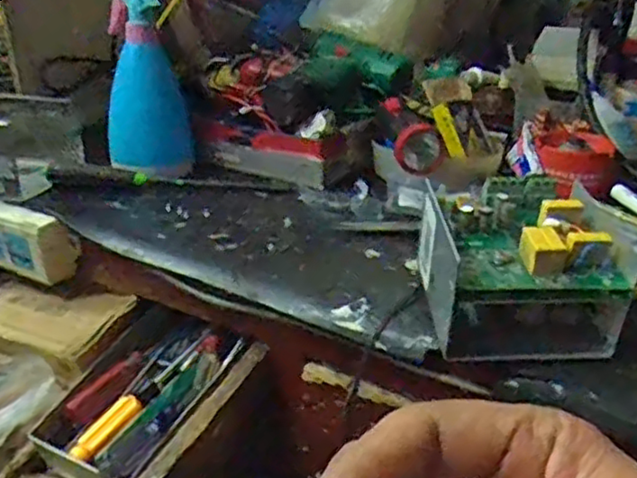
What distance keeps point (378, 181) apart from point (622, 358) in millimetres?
301

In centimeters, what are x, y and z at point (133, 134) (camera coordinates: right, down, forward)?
(-18.0, -10.2, 67.2)

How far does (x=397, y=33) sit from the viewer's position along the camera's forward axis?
81.3 centimetres

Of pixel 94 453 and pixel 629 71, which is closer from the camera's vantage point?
pixel 94 453

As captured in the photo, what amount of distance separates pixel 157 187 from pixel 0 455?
26.7 cm

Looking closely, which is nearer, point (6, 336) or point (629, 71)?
point (6, 336)

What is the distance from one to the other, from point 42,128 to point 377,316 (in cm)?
45.2

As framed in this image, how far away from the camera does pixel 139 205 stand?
647mm

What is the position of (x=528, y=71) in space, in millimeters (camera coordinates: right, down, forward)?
(247, -197, 785)

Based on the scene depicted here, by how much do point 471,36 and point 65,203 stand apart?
19.77 inches

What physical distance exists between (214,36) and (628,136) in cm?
55.7

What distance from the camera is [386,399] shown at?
0.504 meters

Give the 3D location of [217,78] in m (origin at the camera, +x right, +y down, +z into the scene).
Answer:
(-0.127, -0.201, 0.859)

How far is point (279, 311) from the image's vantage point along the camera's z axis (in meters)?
0.504

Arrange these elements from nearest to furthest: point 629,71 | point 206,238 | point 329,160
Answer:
point 206,238 < point 329,160 < point 629,71

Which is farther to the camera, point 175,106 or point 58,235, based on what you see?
point 175,106

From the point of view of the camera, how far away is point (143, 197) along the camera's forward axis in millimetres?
655

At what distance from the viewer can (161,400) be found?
21.28 inches

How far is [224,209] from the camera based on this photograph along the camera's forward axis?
639mm

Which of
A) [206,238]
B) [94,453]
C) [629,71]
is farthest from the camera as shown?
[629,71]

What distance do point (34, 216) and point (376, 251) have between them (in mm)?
310

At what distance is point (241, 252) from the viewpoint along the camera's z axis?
1.861 feet

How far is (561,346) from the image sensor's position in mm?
410
